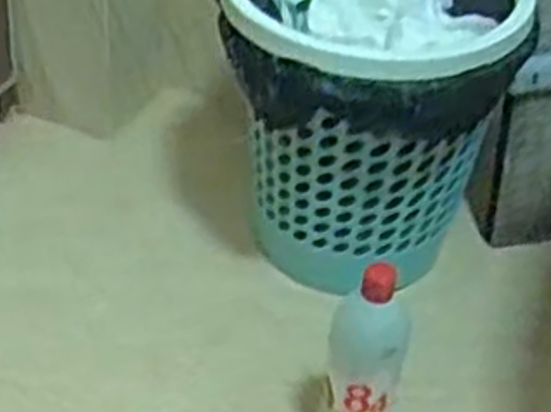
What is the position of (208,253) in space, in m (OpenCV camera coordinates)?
(-0.065, 0.046, 1.071)

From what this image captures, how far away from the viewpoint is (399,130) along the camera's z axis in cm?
92.1

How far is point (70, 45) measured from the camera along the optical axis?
3.804 feet

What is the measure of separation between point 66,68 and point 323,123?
37.8 centimetres

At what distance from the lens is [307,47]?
0.89 metres

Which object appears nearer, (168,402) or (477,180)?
(168,402)

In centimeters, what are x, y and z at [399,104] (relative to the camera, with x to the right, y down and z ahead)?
(9.9, -8.1, 89.8)

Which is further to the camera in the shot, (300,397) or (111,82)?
(111,82)

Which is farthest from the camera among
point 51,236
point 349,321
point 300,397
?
point 51,236

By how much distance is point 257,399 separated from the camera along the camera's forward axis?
37.50 inches

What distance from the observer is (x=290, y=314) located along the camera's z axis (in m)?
1.01

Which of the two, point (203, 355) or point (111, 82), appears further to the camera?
point (111, 82)

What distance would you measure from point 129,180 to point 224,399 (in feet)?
0.98

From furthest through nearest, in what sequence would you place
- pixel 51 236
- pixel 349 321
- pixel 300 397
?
pixel 51 236 → pixel 300 397 → pixel 349 321

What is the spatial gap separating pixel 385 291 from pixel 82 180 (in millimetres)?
437

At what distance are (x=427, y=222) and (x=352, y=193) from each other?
3.29 inches

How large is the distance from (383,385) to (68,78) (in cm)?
52.6

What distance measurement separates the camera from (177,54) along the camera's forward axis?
1.20m

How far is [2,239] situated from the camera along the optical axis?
108.6cm

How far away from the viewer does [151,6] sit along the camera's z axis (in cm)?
117.1

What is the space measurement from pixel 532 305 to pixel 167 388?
0.36 meters

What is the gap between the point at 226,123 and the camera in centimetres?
122.5

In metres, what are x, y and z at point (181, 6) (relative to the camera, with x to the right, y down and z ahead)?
(-0.100, -0.211, 1.178)
